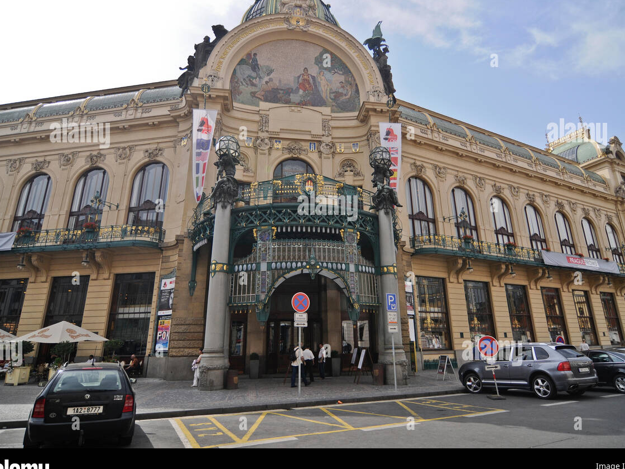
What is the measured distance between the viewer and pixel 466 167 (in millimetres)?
27241

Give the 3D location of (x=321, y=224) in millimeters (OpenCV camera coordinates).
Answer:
(393, -446, 15573)

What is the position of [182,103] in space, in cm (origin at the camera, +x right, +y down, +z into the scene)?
(-820, -834, 2331)

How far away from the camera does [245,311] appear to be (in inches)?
673

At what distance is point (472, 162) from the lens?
27692 millimetres

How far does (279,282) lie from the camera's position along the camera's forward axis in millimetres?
14902

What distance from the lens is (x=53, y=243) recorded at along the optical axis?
21810 millimetres

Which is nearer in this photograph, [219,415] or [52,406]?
[52,406]

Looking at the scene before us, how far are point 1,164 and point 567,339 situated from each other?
42.3m

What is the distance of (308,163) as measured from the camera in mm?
22490

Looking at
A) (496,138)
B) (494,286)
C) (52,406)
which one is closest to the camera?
(52,406)

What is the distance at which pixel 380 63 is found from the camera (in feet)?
82.4

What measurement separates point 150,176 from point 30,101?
13668mm

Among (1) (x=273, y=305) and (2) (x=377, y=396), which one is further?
(1) (x=273, y=305)

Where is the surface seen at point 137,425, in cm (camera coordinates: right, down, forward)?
(-403, 440, 857)

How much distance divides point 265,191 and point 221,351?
7089 millimetres

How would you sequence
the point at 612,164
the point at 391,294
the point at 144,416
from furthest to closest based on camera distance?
the point at 612,164
the point at 391,294
the point at 144,416

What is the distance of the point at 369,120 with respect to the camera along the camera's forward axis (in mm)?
22981

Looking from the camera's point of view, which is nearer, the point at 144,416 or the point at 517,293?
the point at 144,416

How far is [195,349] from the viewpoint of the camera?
1774 centimetres

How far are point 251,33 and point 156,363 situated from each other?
67.3ft

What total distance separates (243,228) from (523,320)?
21432 mm
